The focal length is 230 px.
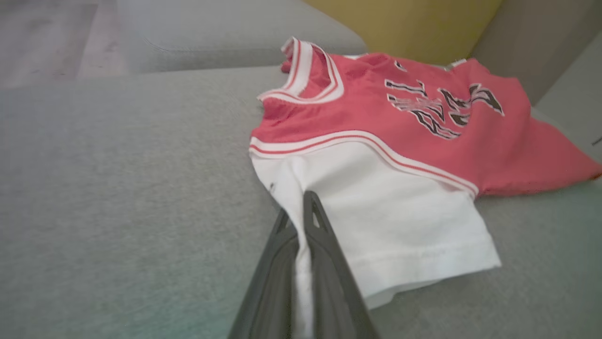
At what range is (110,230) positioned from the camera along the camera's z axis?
0.109 metres

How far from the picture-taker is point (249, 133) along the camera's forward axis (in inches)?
6.97

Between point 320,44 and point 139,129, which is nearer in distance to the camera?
point 139,129

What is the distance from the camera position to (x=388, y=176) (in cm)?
14.4

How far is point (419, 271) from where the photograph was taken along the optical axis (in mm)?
111

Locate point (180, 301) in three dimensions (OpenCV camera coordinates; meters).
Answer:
(-0.051, 0.051, 0.095)

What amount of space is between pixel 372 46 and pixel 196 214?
716mm

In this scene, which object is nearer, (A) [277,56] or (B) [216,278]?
(B) [216,278]

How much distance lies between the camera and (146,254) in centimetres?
10.5

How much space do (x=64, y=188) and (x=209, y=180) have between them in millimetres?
77

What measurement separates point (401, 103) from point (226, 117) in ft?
0.587

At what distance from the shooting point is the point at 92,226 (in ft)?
0.357

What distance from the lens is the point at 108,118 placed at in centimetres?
16.7

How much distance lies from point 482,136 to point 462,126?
36 mm

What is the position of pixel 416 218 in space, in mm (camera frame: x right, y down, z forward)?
(63, 21, 125)

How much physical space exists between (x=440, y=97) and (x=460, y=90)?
5.2 cm

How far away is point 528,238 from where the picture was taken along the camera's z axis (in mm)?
160

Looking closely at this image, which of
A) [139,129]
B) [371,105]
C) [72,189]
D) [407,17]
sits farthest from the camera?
[407,17]

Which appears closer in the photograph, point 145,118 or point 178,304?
point 178,304

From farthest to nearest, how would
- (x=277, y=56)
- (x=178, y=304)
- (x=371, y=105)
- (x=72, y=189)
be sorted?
(x=277, y=56), (x=371, y=105), (x=72, y=189), (x=178, y=304)

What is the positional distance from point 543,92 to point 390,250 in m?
1.033

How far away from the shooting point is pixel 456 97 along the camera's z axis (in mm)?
280

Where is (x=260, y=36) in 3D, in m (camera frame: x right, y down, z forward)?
(-0.082, -0.293, 0.462)
